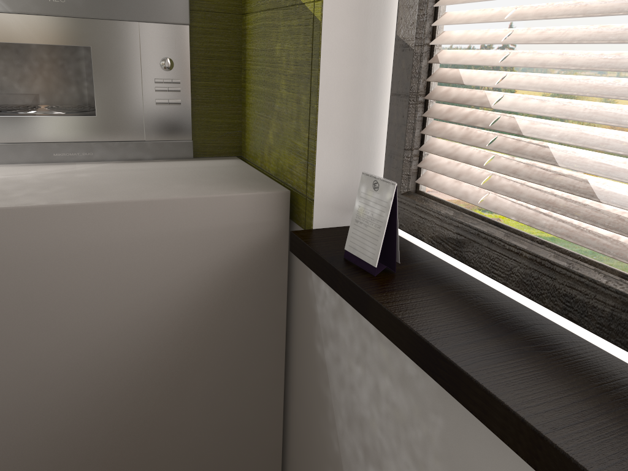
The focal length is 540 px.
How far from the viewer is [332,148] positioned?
3.94 feet

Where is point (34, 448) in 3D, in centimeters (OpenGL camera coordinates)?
(-63, -48, -123)

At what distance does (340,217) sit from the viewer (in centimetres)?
126

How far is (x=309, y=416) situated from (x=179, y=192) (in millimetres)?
638

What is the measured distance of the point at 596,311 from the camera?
75 cm

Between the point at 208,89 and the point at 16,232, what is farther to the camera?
the point at 208,89

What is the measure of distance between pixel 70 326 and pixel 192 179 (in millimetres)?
445

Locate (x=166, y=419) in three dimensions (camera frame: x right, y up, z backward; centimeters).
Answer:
(-37, -46, -135)

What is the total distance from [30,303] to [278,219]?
0.56m

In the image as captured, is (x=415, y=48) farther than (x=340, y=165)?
No

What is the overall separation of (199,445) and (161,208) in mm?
644

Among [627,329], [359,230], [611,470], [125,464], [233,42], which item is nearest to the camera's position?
[611,470]

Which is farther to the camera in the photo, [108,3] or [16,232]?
[108,3]

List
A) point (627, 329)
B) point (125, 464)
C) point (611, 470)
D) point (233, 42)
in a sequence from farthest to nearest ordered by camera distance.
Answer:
point (233, 42) → point (125, 464) → point (627, 329) → point (611, 470)

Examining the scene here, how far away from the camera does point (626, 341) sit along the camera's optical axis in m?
0.71

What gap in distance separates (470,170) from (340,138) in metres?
0.31

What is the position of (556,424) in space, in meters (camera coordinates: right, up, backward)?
(0.27, -0.21, -0.60)

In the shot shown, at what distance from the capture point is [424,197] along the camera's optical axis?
1.13m

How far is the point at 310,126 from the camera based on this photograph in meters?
1.20

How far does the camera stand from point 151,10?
1.46 meters

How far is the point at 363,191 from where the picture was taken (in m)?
1.03

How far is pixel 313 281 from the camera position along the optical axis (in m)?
1.27

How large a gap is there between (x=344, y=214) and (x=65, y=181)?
662 millimetres
